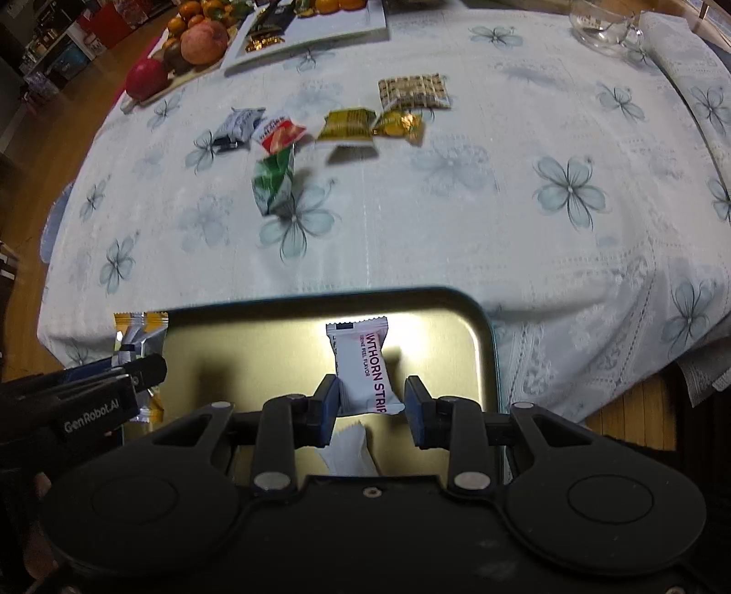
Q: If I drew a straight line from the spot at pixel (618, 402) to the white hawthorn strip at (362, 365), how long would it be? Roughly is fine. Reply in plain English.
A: About 537 mm, straight-line.
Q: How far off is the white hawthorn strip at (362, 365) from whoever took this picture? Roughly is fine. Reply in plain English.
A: Around 137 mm.
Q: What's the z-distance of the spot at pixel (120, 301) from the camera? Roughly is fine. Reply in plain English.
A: The depth is 312 mm.
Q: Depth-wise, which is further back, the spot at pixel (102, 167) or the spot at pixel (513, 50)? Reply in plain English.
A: The spot at pixel (102, 167) is deeper.
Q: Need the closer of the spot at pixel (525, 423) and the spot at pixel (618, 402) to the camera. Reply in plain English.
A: The spot at pixel (525, 423), by the look of it.
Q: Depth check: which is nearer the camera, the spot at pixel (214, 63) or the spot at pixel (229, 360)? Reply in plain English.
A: The spot at pixel (229, 360) is nearer the lens.
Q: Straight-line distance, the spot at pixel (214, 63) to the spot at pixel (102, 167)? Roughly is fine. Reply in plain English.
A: ~256 mm
